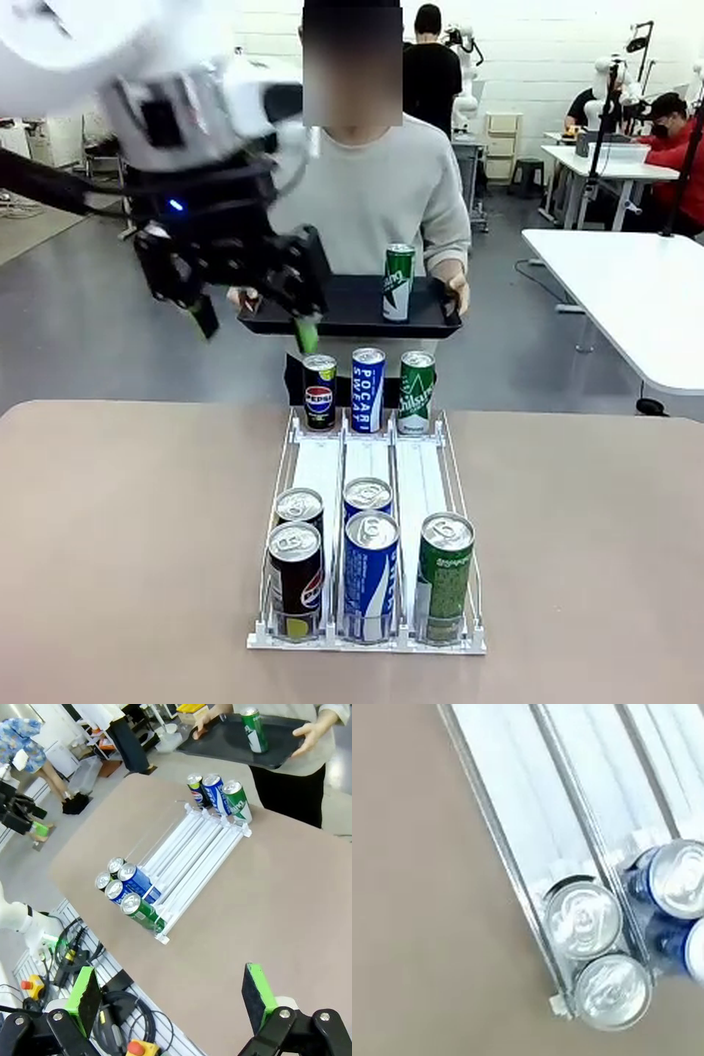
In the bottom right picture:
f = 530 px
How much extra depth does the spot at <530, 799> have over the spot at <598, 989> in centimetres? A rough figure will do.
12
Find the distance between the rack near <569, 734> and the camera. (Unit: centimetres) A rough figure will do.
48
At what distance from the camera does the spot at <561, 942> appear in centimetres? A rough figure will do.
35
